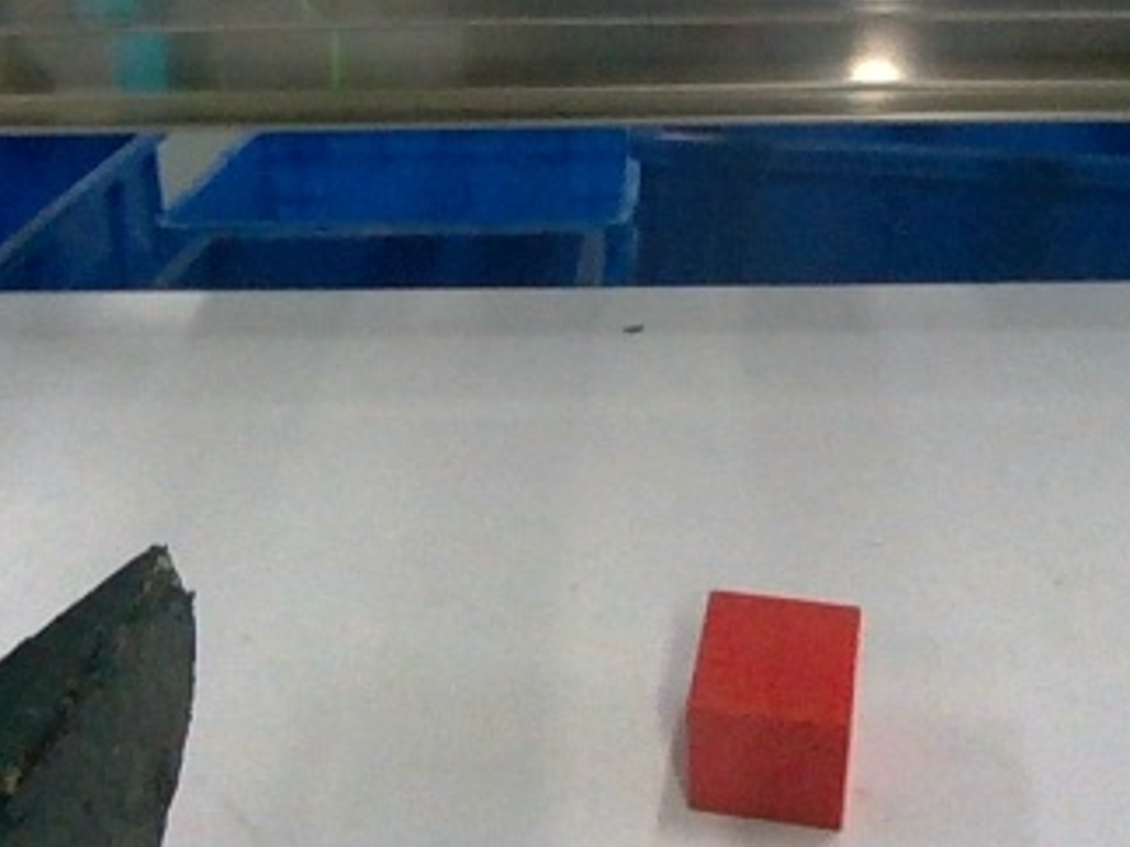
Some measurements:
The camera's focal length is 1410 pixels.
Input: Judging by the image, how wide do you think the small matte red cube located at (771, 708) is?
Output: 0.036 m
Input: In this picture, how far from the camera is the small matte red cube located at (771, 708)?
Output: 0.301 m
